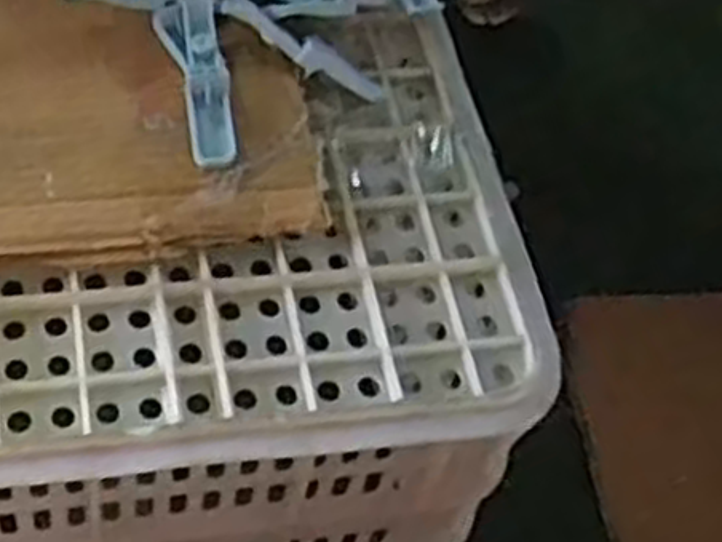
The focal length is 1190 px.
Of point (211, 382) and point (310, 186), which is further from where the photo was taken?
point (310, 186)

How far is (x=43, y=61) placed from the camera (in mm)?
618

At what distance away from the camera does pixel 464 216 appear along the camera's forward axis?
620 mm

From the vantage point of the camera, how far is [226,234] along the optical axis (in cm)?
57.4

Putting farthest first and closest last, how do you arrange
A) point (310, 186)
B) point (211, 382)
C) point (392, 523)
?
point (392, 523) → point (310, 186) → point (211, 382)

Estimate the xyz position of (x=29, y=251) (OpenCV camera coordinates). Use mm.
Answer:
(-154, -9, 540)

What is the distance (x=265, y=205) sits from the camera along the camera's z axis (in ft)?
1.908

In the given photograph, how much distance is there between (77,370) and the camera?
53.0 centimetres

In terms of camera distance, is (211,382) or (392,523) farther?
(392,523)

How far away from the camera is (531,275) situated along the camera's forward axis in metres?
0.605

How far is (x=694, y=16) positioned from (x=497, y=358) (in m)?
0.755

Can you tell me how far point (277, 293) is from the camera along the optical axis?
0.573m

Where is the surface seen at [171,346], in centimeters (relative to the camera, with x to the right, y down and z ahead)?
(-8.8, 3.5, 54.6)

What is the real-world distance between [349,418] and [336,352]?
0.121 ft

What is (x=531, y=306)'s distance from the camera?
1.953 feet

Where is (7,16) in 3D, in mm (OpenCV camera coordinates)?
(-193, -139, 629)

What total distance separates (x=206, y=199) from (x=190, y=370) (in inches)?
3.50

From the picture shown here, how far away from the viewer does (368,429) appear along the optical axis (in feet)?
1.771

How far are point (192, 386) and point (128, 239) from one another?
0.077 meters

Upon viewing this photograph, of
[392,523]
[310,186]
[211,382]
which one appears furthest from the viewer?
[392,523]

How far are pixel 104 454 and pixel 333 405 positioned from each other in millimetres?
105

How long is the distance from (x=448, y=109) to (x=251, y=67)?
11.1cm

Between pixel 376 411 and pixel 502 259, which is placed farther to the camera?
pixel 502 259
